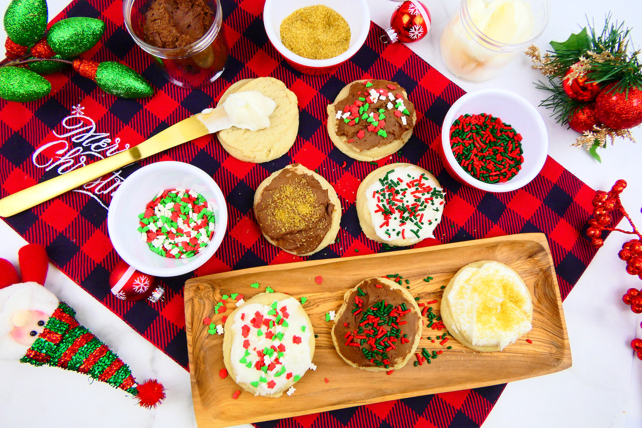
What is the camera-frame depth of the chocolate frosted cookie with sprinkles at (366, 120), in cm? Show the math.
Edge pixels: (327, 120), (416, 120)
True size across the view ≈ 8.1 cm
Size in the image = 416 - 327 = 89 px
Focal length ≈ 670 px
Depth = focal length · true size / size in the image = 670 · 8.1 / 89 = 61.0 cm
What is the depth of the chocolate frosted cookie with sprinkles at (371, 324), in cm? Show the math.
Edge pixels: (376, 277), (376, 370)
True size across the view ≈ 8.0 cm
Size in the image = 370 - 277 = 93 px
Depth = focal length · true size / size in the image = 670 · 8.0 / 93 = 57.6 cm
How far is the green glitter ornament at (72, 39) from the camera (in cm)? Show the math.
Edge pixels: (48, 43), (105, 24)
True size across the view ≈ 5.2 cm
Size in the image = √((105 - 48)² + (43 - 24)²) = 60 px
Depth = focal length · true size / size in the image = 670 · 5.2 / 60 = 58.1 cm
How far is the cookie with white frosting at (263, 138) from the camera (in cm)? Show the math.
Edge pixels: (258, 77), (258, 162)
True size across the view ≈ 7.8 cm
Size in the image = 162 - 77 = 85 px
Depth = focal length · true size / size in the image = 670 · 7.8 / 85 = 61.5 cm
